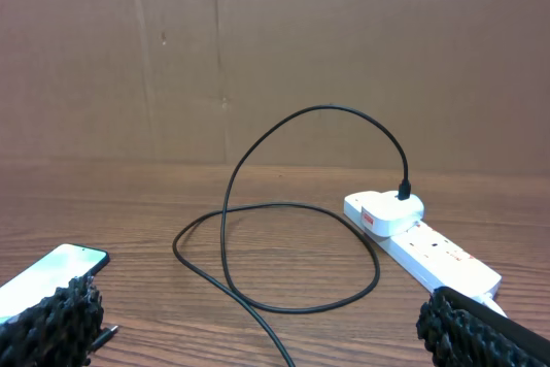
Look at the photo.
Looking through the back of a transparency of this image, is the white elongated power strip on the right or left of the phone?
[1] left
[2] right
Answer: [1]
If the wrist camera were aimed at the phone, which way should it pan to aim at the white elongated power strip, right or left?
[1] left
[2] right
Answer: [2]
